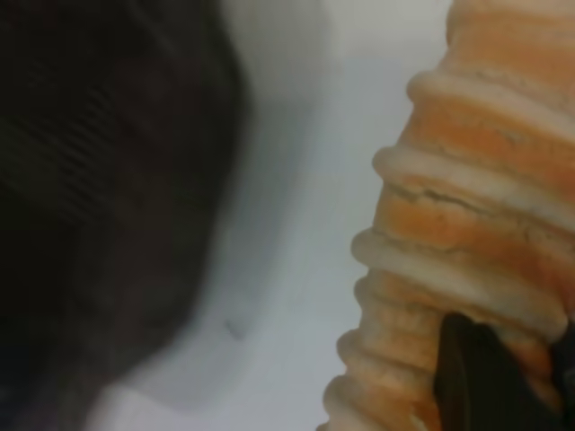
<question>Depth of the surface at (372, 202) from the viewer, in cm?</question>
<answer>24.6 centimetres</answer>
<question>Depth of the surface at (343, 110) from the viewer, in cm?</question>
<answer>25.1 centimetres</answer>
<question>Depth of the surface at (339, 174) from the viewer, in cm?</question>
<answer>25.1 centimetres</answer>
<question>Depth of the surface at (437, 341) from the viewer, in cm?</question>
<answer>10.5 centimetres</answer>
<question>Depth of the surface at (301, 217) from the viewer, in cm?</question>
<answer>25.7 centimetres</answer>
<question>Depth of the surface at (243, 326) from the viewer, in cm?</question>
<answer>26.4 centimetres</answer>
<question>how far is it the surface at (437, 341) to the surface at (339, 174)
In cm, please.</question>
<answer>15.3 centimetres</answer>
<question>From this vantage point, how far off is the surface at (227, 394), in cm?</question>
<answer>26.5 centimetres</answer>
